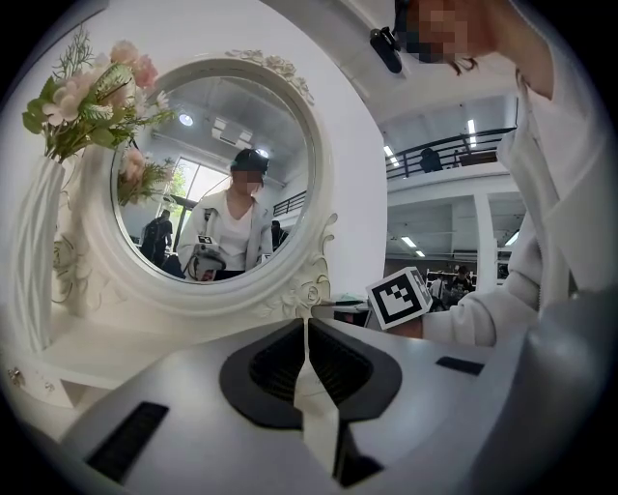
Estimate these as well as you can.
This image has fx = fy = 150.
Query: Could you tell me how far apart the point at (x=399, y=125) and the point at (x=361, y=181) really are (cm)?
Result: around 496.2 centimetres
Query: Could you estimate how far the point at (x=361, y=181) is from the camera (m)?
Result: around 0.579 metres
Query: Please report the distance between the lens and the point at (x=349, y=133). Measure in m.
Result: around 0.530 metres
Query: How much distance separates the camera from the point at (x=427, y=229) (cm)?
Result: around 368.8 centimetres
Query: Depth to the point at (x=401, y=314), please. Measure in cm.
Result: around 15.9 centimetres
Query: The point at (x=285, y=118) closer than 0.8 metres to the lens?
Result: yes
